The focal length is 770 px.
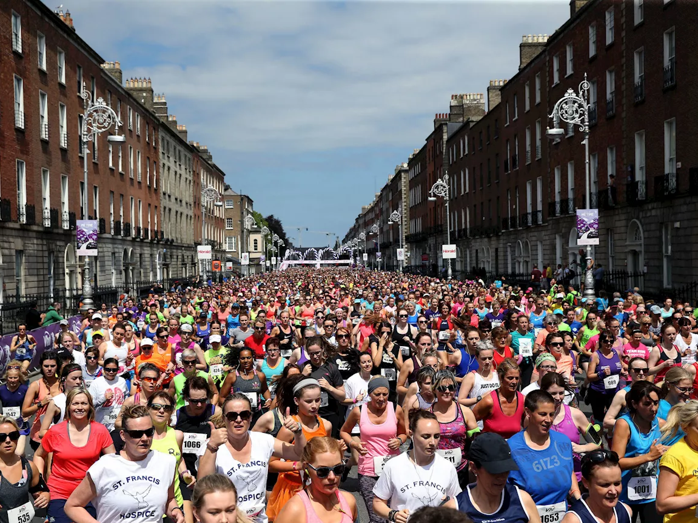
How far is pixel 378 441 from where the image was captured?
259 inches

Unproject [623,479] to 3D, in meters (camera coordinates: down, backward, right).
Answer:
(1.62, -5.76, 2.05)

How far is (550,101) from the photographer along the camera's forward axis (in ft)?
137

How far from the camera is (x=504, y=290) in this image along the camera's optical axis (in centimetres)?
2701

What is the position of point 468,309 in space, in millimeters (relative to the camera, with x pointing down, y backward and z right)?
(1044, -16759, 2601)

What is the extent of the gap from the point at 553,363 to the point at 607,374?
4.99 feet

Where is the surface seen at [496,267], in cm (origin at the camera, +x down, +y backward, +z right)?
(43, -5416, 1036)

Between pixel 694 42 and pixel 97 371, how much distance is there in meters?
23.1

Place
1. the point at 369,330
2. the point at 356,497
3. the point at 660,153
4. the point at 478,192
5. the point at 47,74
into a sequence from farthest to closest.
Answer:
the point at 478,192
the point at 47,74
the point at 660,153
the point at 369,330
the point at 356,497

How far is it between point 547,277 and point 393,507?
32.9 metres

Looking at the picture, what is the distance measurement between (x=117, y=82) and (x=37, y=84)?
15.0m

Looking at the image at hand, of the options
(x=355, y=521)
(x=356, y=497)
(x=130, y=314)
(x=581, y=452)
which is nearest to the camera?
(x=355, y=521)

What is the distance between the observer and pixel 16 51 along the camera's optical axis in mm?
29836

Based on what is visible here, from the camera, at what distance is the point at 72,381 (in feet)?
24.8

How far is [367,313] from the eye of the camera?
15.3 m

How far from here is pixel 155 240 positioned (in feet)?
185

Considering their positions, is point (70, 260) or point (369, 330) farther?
point (70, 260)

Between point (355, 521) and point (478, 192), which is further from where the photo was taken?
point (478, 192)

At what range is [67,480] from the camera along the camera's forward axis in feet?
19.2

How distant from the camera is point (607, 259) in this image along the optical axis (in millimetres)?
34050

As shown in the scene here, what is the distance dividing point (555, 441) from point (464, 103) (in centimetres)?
6978

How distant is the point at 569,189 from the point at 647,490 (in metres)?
35.3

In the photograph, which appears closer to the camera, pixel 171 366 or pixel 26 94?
pixel 171 366
